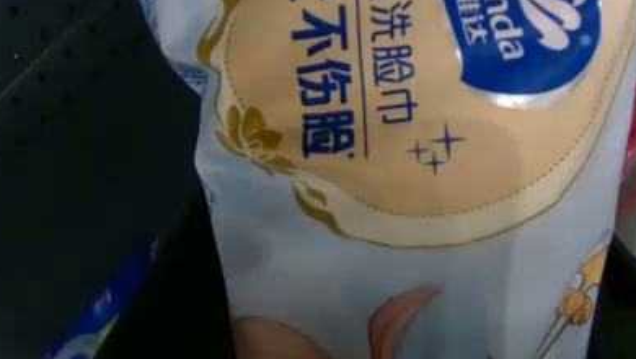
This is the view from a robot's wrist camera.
Which is nearer to the camera, would you say: the point at 31,79 or the point at 499,292?
The point at 499,292, I think.

Estimate depth: the point at 17,74. (in centimetres)
37.8 cm from the camera.

Estimate the distance between the camera and the point at 496,90. (in centimetres)
7.2 cm, roughly.

distance from camera to the point at 243,163 (centimetres)?
Its depth is about 7.9 cm.

Is the camera more than 13 cm away from the point at 470,288?
No.

What is the depth value of the point at 331,204 (centimetres)?
Depth: 7.7 cm.

How much is the distance from the point at 31,79 to the point at 499,292 (centimetres)?
About 39.4 cm, straight-line.

